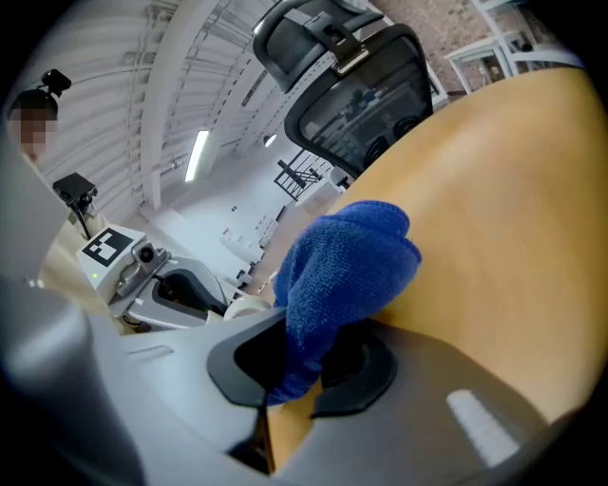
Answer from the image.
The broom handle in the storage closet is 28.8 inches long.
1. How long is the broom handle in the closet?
The broom handle is 28.8 inches long.
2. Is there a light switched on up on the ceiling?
Yes, a bright light is on overhead.
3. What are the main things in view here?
A blue cloth, a wooden table, a mesh office chair, gripper jaws, a second device with a black-and-white marker, and a person
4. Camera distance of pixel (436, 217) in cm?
It's 10.0 cm away.
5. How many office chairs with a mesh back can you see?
One
